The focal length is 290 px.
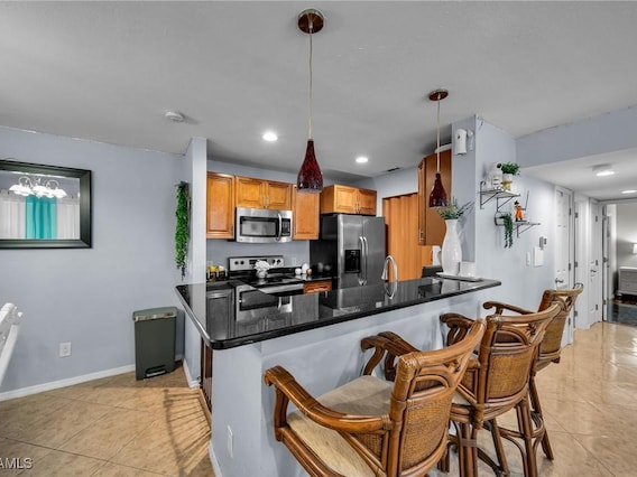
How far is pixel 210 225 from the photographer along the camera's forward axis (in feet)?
11.1

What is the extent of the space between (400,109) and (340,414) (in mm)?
2129

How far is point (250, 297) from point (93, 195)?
2.50 meters

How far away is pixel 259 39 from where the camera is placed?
57.3 inches

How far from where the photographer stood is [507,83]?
1878mm

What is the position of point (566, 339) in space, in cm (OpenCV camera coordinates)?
(320, 131, 380)

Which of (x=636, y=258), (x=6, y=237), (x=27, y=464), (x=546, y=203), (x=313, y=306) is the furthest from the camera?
(x=636, y=258)

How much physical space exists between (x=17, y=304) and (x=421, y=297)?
11.5ft

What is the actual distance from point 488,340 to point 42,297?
3681 millimetres

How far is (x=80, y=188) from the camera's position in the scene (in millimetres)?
2882

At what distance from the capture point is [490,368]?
1.37m

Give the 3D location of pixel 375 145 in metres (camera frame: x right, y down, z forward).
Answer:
(0.61, -1.01, 3.14)

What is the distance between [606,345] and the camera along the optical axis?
3.85 meters

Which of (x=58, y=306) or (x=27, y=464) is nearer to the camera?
(x=27, y=464)

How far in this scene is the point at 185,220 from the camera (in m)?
2.99

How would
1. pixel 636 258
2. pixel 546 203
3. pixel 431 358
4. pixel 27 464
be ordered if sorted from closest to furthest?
pixel 431 358, pixel 27 464, pixel 546 203, pixel 636 258

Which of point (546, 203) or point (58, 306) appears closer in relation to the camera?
point (58, 306)

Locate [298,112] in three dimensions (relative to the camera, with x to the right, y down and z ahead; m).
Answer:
(-0.16, -1.01, 2.31)

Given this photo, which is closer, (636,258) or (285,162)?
(285,162)

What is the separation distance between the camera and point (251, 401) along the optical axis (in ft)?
4.05

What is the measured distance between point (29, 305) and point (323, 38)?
3.40 m

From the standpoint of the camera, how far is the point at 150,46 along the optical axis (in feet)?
4.93

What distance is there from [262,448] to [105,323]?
8.97 feet
